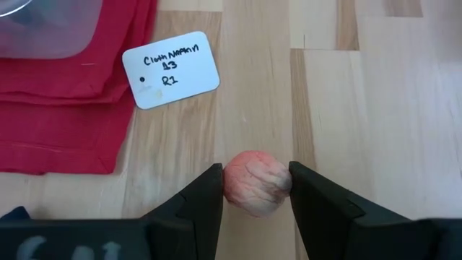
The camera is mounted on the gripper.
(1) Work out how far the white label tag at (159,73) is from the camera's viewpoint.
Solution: 136 mm.
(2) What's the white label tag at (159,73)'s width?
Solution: 50 mm.
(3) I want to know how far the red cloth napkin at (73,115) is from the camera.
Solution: 129 mm.
